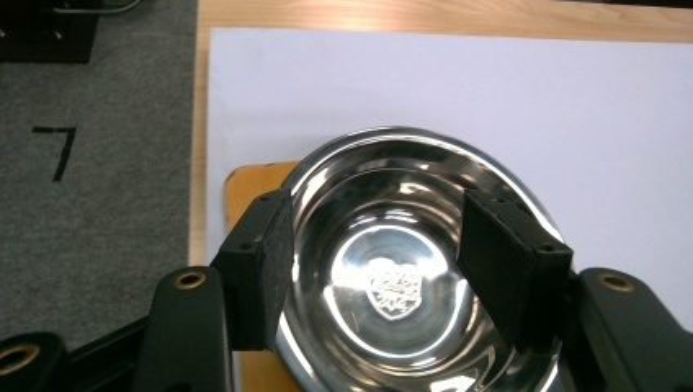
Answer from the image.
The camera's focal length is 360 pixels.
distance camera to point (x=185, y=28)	1199 millimeters
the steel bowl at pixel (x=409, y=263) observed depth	187 millimeters
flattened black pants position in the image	Not in frame
